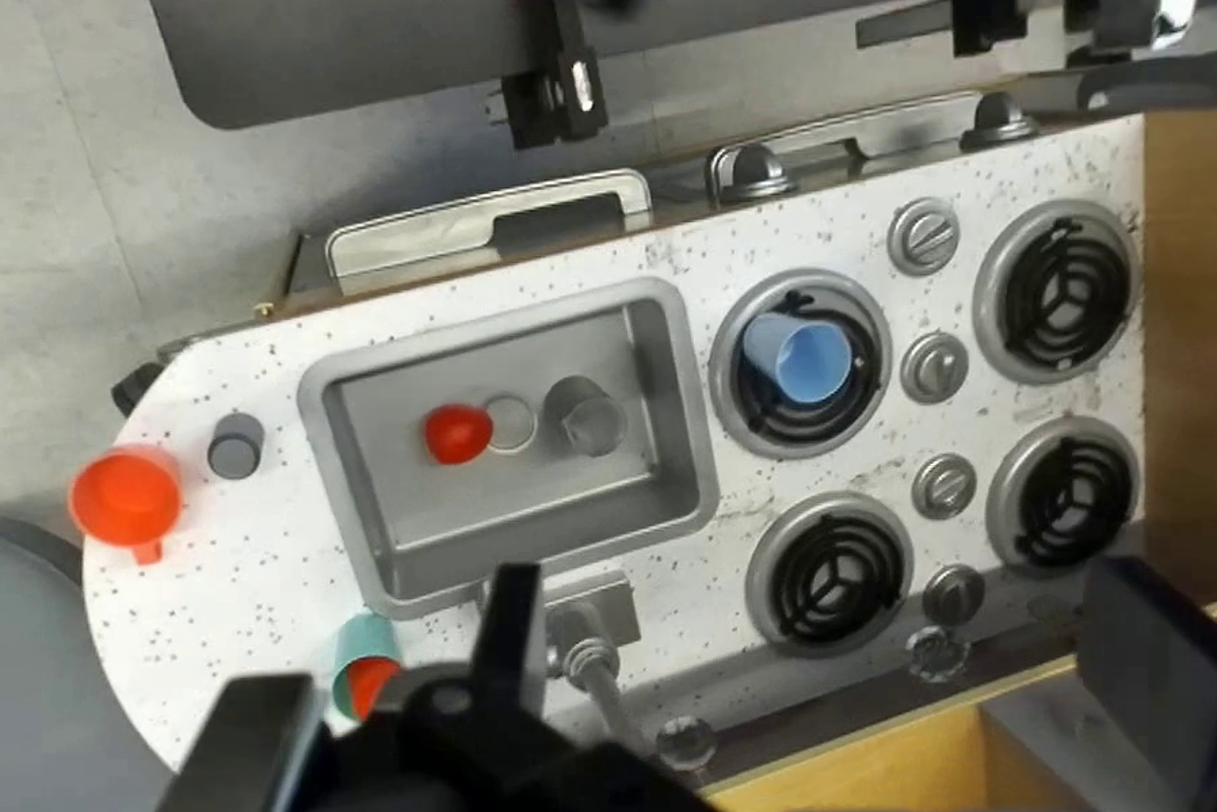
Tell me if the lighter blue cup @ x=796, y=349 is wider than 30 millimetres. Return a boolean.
true
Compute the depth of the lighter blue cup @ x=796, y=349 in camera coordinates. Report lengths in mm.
around 588 millimetres
